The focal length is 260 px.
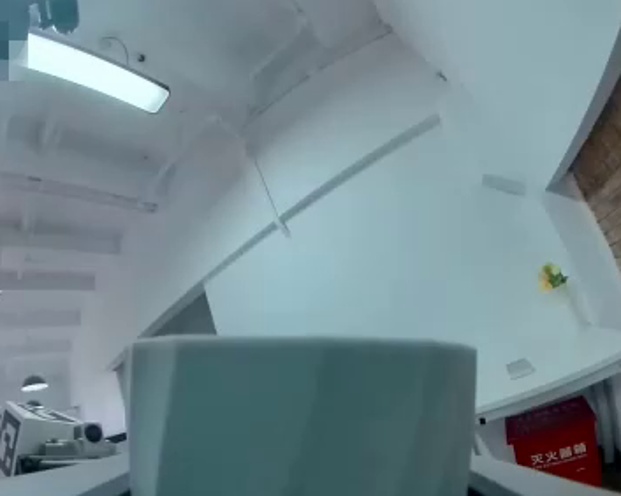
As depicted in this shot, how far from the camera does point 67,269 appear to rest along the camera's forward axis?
355.6cm

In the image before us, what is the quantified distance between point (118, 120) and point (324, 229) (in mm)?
1976

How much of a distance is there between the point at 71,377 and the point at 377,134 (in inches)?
307.57

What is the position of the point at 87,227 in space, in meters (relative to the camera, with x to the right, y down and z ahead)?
(-3.036, -0.424, 3.080)

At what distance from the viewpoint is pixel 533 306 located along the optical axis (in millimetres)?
1072

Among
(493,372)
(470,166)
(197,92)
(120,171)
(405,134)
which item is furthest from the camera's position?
(120,171)

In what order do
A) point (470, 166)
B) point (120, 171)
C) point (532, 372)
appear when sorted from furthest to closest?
point (120, 171)
point (470, 166)
point (532, 372)

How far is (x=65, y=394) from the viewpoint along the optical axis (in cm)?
427.4

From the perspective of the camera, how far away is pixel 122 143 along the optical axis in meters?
2.181

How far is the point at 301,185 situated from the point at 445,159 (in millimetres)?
933

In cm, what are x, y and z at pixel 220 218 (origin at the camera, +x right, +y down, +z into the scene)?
(-77.6, -26.9, 229.1)

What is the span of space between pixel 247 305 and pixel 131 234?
245.5 cm

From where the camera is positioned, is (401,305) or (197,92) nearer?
(401,305)

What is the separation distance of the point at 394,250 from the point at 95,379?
6.152 meters

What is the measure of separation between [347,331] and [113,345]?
3.990 meters

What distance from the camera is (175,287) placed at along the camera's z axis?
2560 mm

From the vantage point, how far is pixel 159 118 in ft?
6.963

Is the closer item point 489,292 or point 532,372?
point 532,372

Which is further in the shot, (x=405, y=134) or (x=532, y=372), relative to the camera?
(x=405, y=134)

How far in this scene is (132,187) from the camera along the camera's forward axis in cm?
259.8

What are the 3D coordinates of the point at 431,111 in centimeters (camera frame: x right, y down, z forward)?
(70.2, -82.9, 148.3)

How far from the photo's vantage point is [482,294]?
1.220 metres

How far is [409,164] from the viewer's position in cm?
156.2
